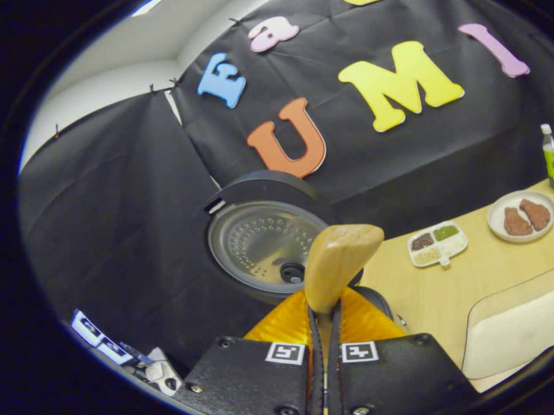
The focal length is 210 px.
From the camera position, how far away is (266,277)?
287 mm

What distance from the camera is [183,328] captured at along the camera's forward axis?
2.271 ft

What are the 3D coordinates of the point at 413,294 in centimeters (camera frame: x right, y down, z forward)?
(30.2, 23.4, 35.6)

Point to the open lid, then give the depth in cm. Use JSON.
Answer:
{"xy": [263, 246], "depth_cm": 25.7}

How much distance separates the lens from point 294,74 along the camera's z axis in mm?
593

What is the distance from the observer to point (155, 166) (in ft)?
2.666

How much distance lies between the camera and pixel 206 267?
2.672 feet

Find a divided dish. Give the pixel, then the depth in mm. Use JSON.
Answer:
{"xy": [437, 242], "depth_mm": 433}

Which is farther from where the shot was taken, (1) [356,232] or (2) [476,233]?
(2) [476,233]

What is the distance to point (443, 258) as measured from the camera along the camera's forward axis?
370mm

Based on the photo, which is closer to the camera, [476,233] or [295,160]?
[476,233]

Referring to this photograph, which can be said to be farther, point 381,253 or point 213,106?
point 213,106

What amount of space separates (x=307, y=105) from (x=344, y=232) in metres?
0.680

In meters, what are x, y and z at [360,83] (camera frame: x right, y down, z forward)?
(0.246, -0.453, 0.504)

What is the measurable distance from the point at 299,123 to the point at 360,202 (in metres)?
0.383

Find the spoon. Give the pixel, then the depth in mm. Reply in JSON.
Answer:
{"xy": [340, 262], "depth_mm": 87}

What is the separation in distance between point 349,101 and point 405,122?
196 millimetres

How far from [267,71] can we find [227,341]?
868 mm

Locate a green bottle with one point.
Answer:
[553, 158]

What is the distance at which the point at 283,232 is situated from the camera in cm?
23.7

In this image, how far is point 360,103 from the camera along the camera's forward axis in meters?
0.536
